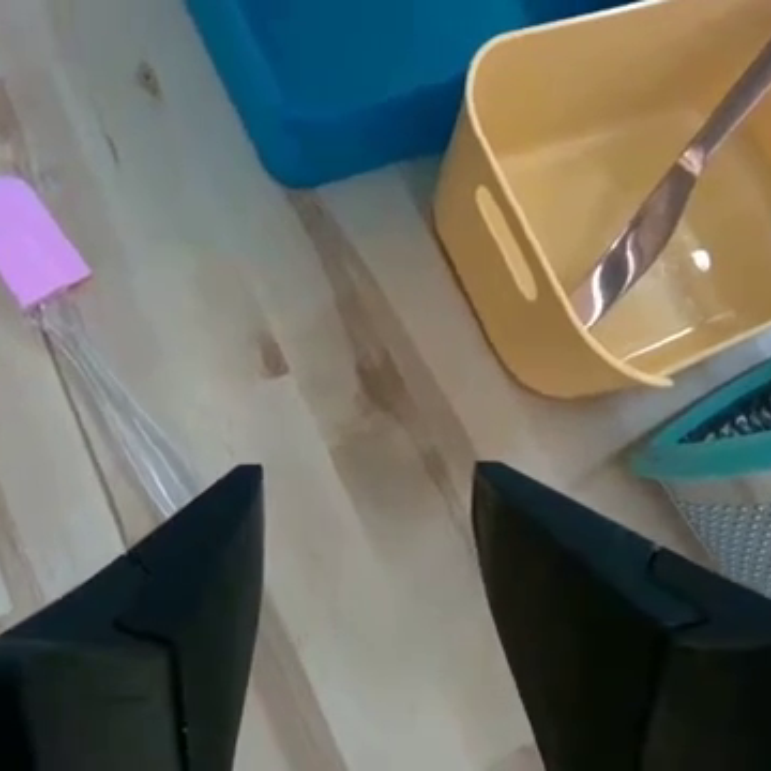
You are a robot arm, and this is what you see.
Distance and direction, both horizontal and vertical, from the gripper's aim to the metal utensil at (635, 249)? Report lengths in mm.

right: 129, then up: 3

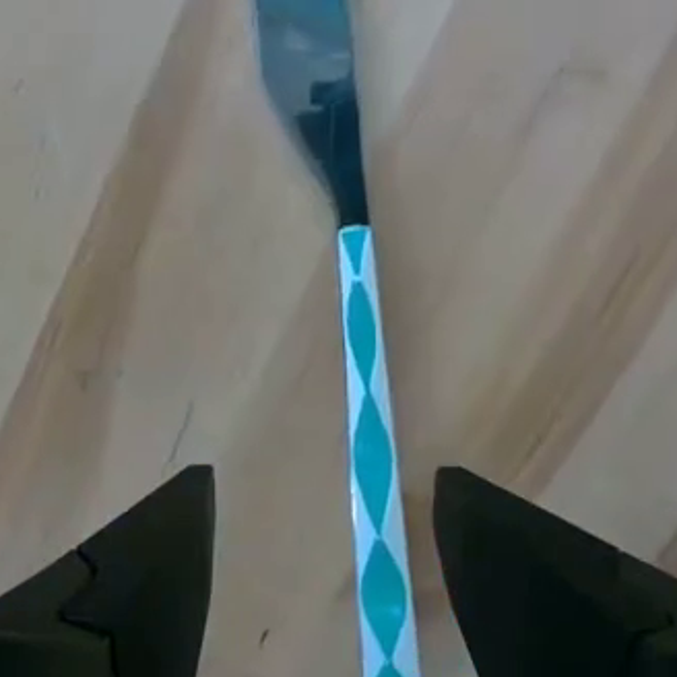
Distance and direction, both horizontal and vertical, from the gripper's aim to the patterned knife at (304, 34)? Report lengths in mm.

left: 3, then up: 74

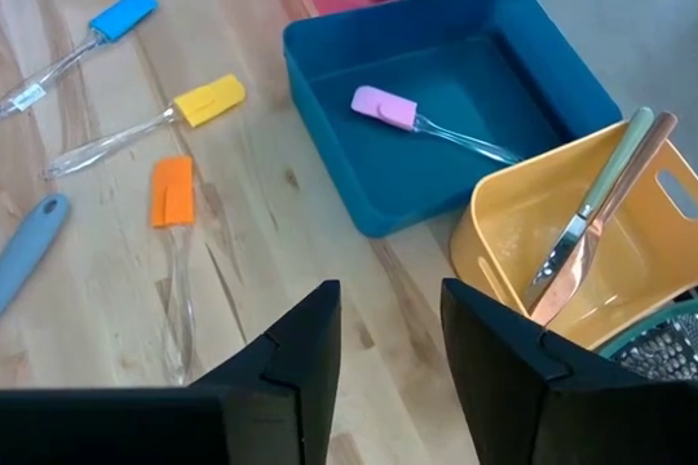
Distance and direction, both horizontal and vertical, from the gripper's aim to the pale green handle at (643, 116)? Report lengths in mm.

right: 218, then up: 23

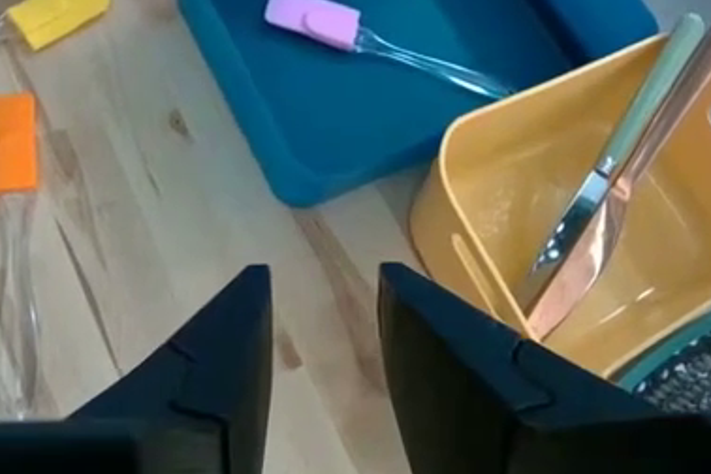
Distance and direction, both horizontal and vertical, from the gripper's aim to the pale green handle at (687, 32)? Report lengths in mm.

right: 216, then up: 20

